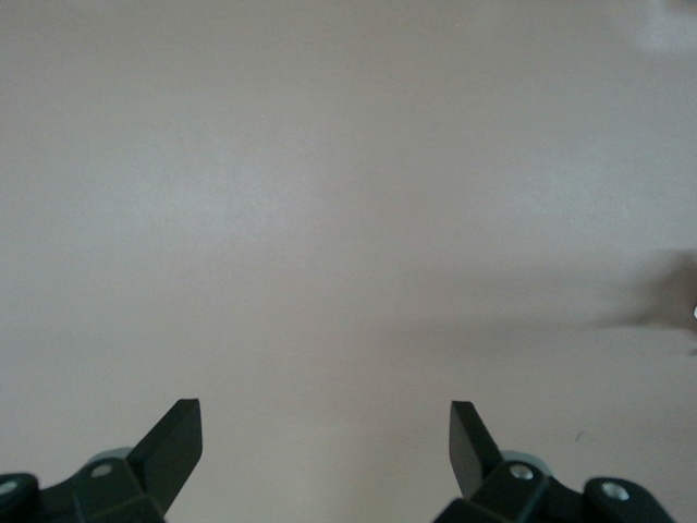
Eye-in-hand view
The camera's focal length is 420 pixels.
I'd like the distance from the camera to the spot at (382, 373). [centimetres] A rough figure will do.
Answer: 64 cm
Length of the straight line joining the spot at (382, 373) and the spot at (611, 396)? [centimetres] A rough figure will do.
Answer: 35 cm
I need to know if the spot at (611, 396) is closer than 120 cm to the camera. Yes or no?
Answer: Yes
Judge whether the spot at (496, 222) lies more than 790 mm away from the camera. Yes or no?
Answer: No
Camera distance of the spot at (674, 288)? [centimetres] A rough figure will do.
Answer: 63 cm
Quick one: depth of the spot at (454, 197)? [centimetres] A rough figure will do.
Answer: 62 cm
